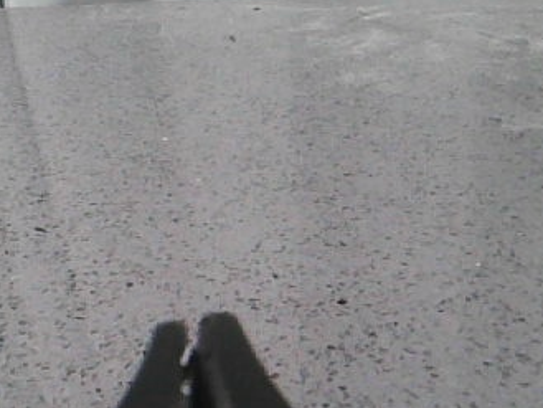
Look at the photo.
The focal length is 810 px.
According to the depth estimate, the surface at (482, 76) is 467mm from the camera.
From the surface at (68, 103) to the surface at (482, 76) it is 232mm.
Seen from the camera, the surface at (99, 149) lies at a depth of 390mm.
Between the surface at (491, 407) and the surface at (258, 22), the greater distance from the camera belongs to the surface at (258, 22).
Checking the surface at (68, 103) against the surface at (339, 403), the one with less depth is the surface at (339, 403).
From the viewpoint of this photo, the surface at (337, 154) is 381mm away.
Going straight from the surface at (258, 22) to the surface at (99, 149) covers 225mm.
